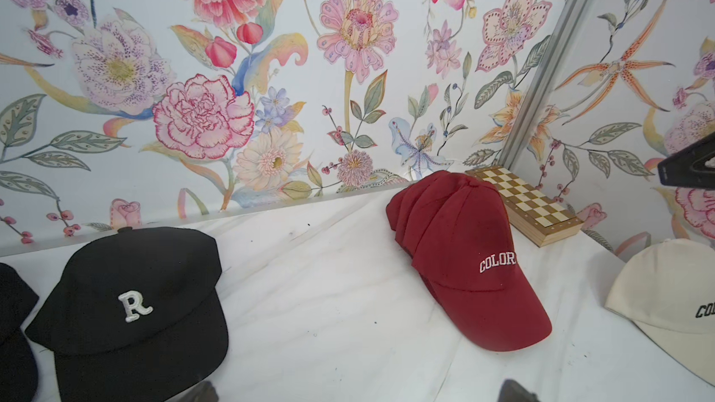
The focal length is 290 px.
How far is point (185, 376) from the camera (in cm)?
31.3
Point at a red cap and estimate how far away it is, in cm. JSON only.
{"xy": [454, 224], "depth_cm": 40.7}
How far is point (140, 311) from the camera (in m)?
0.321
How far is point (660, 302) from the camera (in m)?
0.433
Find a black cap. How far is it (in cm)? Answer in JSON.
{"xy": [129, 322], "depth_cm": 31.8}
